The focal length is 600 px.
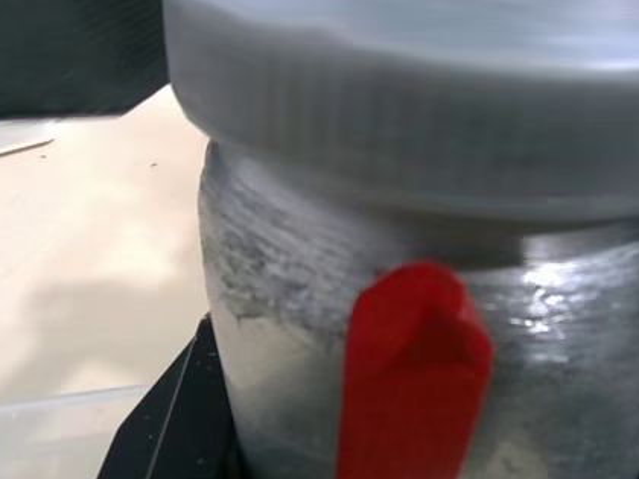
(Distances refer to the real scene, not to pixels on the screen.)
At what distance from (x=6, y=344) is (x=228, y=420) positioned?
23.1 cm

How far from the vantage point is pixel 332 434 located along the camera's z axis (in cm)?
5.4

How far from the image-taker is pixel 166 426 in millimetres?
65

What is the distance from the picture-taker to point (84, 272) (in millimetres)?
298

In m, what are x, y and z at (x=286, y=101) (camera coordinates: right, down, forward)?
(-0.003, -0.011, 0.049)

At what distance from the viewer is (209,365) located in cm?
7.2

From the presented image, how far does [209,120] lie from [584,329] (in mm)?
38

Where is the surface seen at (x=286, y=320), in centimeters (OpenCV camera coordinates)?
(-0.3, 0.7, 5.4)

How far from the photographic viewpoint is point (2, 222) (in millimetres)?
332

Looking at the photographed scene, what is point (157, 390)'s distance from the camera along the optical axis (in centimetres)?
7.0

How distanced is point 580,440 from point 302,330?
27 millimetres

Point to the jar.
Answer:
[445, 400]

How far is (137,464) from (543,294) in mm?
43

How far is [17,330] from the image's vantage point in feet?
0.871

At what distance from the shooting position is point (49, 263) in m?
0.303
